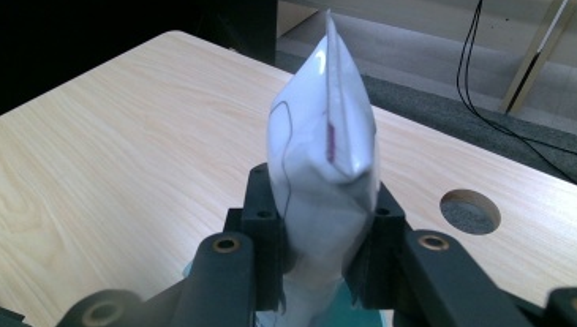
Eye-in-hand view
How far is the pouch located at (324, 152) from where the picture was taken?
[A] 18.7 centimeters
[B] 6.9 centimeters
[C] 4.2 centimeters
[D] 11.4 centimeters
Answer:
B
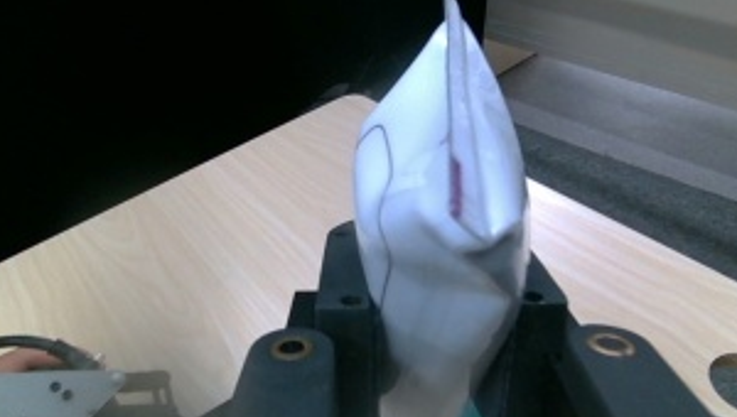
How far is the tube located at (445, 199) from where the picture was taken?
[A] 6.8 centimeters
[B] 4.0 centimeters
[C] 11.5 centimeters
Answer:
A
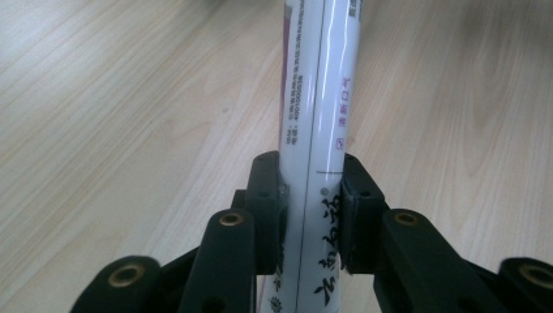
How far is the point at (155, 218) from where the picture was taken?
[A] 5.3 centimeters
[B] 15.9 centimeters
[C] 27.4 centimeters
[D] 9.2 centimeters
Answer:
B
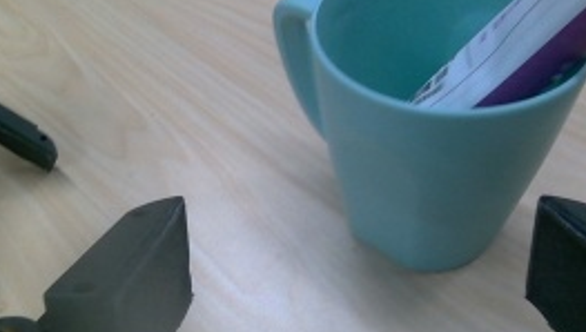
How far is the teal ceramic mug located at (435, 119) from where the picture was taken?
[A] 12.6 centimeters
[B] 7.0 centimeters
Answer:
A
